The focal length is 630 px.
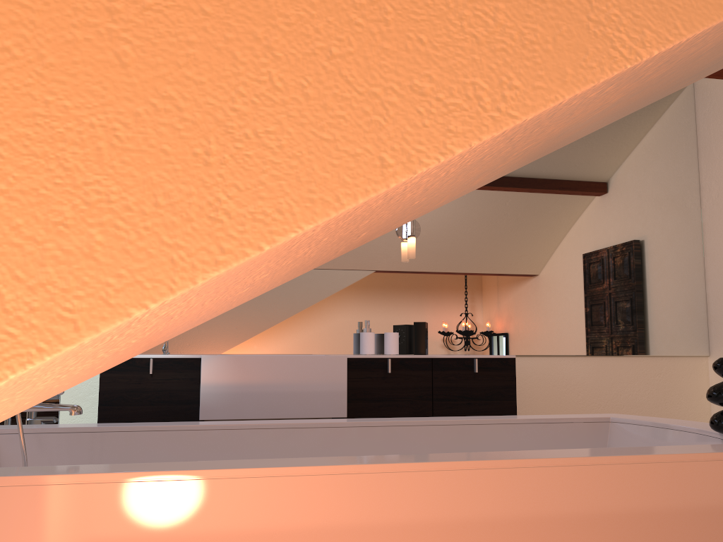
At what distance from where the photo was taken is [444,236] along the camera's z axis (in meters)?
3.35

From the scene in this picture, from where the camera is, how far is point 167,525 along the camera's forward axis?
1.14 m

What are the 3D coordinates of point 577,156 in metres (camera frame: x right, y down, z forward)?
(1.24, -0.80, 3.57)

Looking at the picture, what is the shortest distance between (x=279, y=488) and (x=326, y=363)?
5.06 feet

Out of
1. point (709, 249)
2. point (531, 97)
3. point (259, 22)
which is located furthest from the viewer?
point (709, 249)

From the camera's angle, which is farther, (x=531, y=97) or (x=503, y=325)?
(x=503, y=325)

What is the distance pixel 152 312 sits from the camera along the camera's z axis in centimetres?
31

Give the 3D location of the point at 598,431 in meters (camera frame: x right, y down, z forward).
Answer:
(0.78, 0.45, 2.05)

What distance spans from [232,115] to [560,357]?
334cm

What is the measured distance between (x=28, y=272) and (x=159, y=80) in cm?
11

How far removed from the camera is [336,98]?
0.33m

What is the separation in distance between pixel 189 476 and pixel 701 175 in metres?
3.60

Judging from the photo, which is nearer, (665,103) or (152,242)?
(152,242)

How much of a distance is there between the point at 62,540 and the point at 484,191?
9.20 ft

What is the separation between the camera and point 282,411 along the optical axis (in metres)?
2.66

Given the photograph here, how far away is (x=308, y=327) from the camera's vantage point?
3.16 m

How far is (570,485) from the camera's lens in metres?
1.29

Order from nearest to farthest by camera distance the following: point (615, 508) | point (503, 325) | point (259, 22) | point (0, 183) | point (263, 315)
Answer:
point (0, 183) < point (259, 22) < point (615, 508) < point (263, 315) < point (503, 325)

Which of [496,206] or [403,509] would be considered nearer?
[403,509]

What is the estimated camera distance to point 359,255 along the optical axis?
3249 mm

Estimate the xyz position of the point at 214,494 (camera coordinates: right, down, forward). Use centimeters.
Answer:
(-27, 37, 115)

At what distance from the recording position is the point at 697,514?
4.39 feet

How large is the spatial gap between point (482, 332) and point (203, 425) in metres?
1.88
